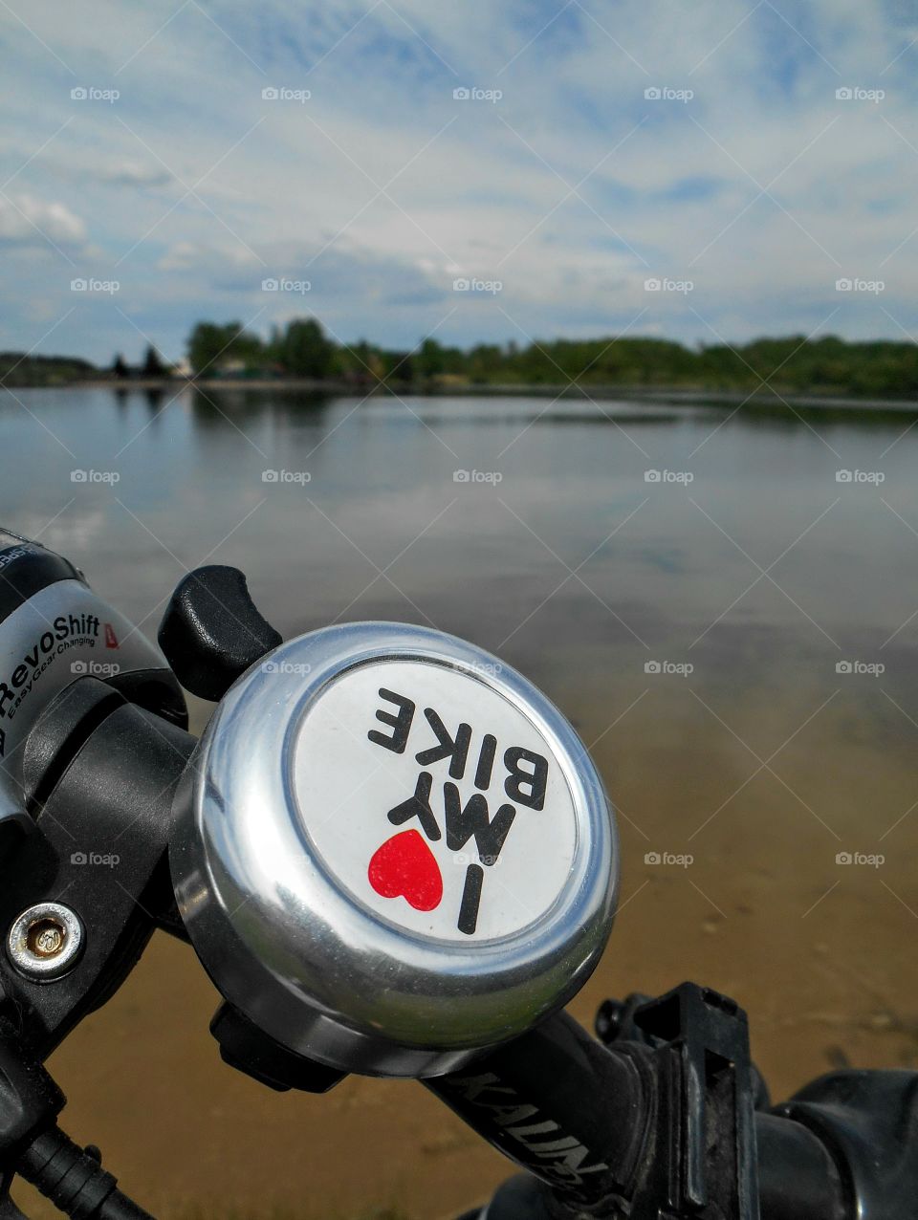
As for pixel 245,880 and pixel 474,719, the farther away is pixel 474,719.
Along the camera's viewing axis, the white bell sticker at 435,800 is 17.4 cm out.
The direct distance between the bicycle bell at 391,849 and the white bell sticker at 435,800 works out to 1.0 cm.
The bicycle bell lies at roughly 16.7 cm from the camera.
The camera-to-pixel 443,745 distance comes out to 18.0 cm.
